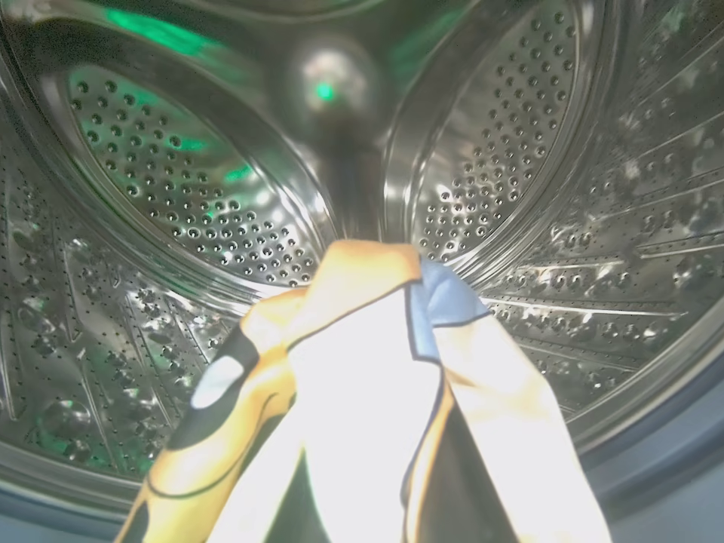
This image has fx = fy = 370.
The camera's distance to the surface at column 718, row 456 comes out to 11.3 cm.
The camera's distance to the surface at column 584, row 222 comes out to 33.2 cm.
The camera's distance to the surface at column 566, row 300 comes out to 31.6 cm.
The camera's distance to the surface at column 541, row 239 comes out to 37.8 cm.
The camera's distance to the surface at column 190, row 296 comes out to 38.6 cm.
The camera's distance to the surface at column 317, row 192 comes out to 36.8 cm.
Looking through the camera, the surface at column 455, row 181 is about 38.0 cm away.
